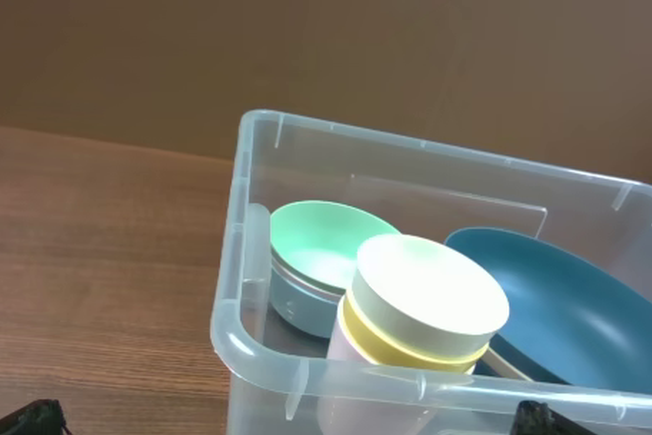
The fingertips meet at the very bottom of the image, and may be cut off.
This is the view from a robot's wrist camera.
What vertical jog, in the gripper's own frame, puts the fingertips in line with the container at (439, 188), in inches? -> down: 2.0 in
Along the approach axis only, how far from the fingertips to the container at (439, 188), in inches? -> 12.7 in
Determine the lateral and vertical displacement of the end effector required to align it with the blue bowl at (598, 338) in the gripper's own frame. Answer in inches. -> right: 10.1 in and down: 6.2 in
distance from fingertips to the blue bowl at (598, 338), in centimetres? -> 38.9 cm
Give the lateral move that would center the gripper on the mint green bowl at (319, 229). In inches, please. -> right: 1.0 in
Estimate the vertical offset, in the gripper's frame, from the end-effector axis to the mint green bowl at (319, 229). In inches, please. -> down: 3.3 in
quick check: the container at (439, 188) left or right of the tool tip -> right
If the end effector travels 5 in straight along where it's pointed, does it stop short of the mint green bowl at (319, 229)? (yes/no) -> yes
